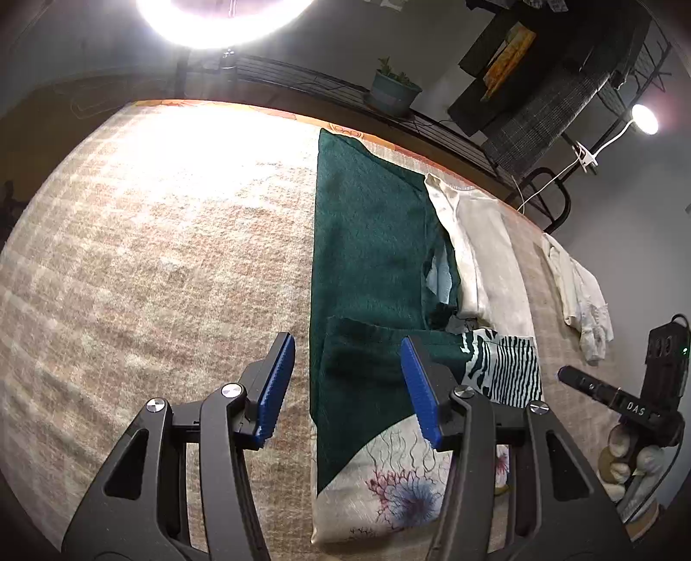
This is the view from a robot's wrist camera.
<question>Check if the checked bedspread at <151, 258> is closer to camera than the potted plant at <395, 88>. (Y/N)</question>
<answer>Y</answer>
